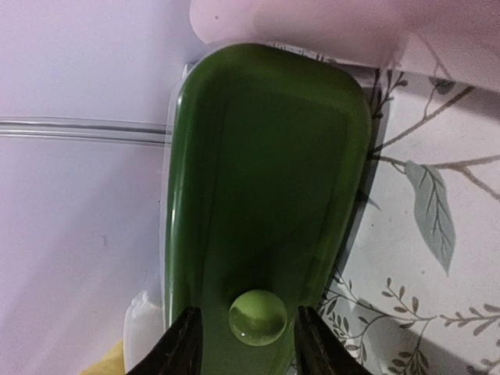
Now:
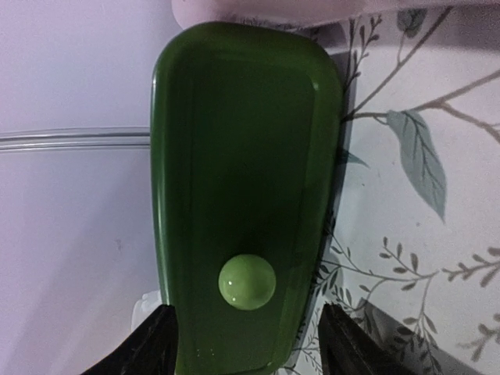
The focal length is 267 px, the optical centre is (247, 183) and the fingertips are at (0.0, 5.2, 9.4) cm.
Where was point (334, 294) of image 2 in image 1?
[331, 319]
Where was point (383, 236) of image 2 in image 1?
[388, 277]
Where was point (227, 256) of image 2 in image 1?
[240, 289]
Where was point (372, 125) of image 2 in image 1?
[389, 170]
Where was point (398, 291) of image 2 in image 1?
[396, 327]
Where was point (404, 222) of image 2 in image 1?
[409, 267]
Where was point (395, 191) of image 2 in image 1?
[404, 238]
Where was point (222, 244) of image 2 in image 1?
[234, 275]
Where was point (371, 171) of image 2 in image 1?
[382, 214]
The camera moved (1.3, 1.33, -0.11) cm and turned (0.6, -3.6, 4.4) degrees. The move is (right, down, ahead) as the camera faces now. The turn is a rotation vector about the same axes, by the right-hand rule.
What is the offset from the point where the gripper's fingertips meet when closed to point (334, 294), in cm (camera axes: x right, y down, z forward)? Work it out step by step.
In image 1: (331, 319)
Lens distortion: too large to triangulate
Depth: about 11.4 cm
Right of the camera: about 4.1 cm
Down from the camera: about 5.2 cm
Offset = (right, down, depth) - fingertips = (4.1, 5.2, 11.4) - (0.0, 5.2, 9.4) = (4.1, 0.0, 2.0) cm
Between the fingers? no
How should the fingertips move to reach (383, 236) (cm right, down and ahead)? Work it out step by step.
In image 1: (388, 277)
Lens distortion: too large to triangulate
Depth: about 8.5 cm
Right of the camera: about 4.9 cm
Down from the camera: about 1.9 cm
Offset = (right, down, depth) - fingertips = (4.9, 1.9, 8.5) - (0.0, 5.2, 9.4) = (4.9, -3.3, -0.9) cm
Between the fingers? no
